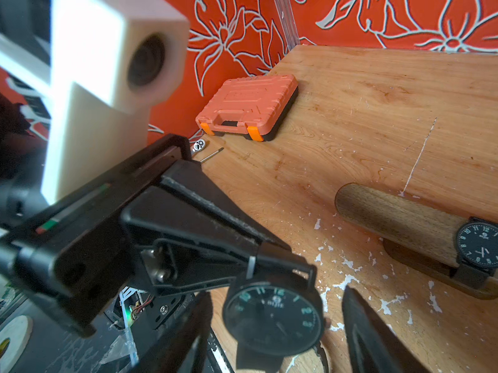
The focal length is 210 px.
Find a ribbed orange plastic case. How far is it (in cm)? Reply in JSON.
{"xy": [250, 104], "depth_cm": 55.1}
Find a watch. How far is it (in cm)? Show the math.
Position in the image: (482, 241)
Edges: (471, 286), (490, 222)
Span in pixels = sqrt((490 - 471)**2 + (286 - 222)**2) = 67 px
Real span ~ 6.1 cm
Distance from the camera = focal length * real span / span in pixels = 210 * 6.1 / 67 = 19.1 cm
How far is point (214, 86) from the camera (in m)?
0.671
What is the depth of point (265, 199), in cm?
43.4
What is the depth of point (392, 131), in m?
0.411
